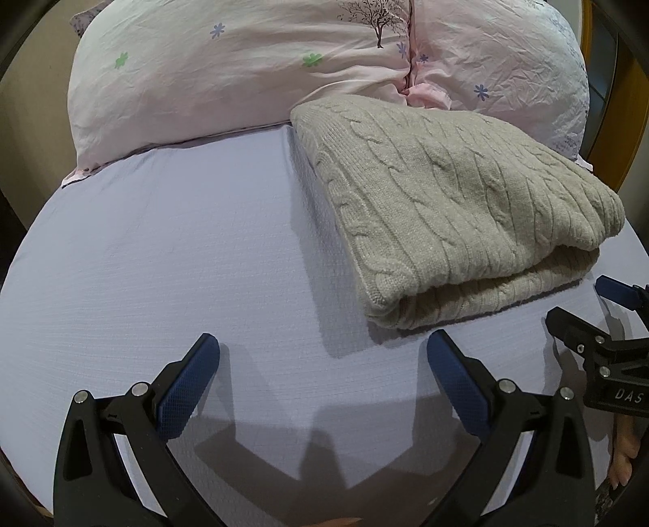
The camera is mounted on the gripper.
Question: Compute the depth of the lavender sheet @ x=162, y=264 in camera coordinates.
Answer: About 5.6 in.

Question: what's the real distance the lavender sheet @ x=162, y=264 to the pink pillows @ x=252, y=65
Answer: About 8.7 in.

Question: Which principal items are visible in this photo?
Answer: Pillows, a knitted blanket, a bed sheet and black gripper jaws

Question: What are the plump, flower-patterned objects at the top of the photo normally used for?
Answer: They are normally used to support the head while a person rests or sleeps.

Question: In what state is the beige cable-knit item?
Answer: Folded

